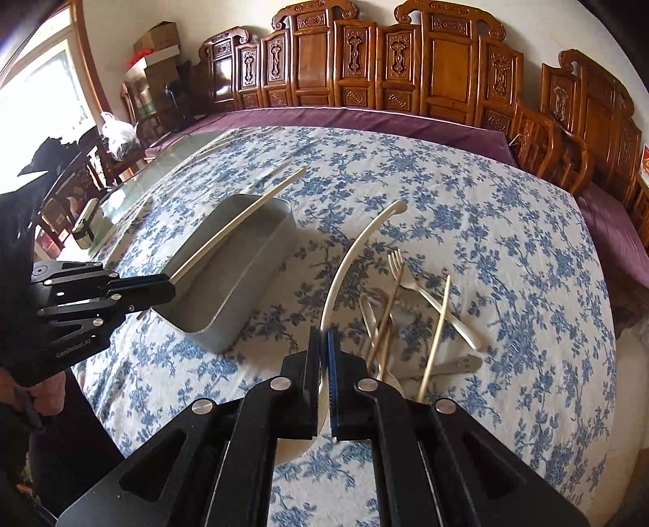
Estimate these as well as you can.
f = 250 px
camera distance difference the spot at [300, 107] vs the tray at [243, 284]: 86.8 cm.
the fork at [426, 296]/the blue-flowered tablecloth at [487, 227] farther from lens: The blue-flowered tablecloth.
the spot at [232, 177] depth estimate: 49.3 cm.
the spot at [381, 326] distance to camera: 23.8 cm.
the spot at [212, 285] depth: 31.6 cm.
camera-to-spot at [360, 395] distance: 7.6 cm.
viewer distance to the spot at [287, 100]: 118.0 cm.
